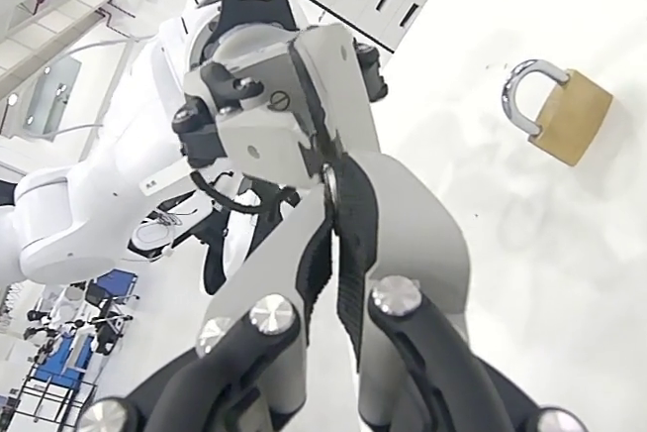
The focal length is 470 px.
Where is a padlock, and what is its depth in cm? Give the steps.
Pixel: (570, 117)
Opposite edges: (529, 140), (576, 70)
Apparent size = √((576 - 529)² + (140 - 70)²) = 84 px
Physical size ≈ 4.3 cm
Depth = focal length × physical size / apparent size = 470 × 4.3 / 84 = 24.1 cm
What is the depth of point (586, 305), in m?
0.22
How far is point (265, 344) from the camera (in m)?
0.08
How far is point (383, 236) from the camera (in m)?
0.10
